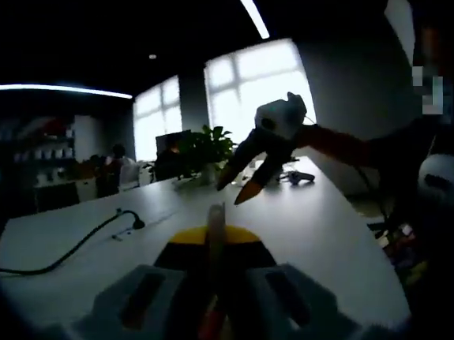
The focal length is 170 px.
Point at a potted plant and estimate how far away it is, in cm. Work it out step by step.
Location: (206, 149)
Endpoints: (189, 174), (220, 126)
Span in pixels = √((220 − 189)² + (174 − 126)²) = 57 px
Actual span ≈ 36.5 cm
Distance from the camera = focal length × actual span ÷ span in pixels = 170 × 36.5 ÷ 57 = 108.9 cm
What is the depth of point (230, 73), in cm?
268.7
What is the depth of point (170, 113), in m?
3.406
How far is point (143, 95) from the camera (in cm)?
384.4
